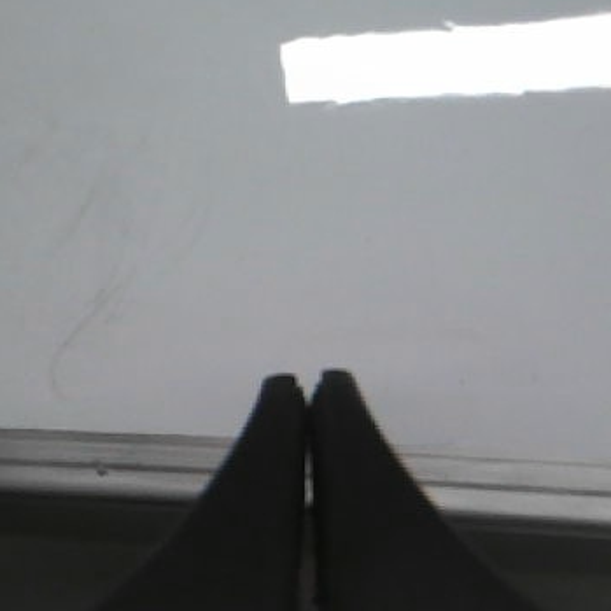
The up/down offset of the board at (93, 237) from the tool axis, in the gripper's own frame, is 0.05 m down.
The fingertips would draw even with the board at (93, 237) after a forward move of 0.18 m.
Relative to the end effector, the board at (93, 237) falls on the left.
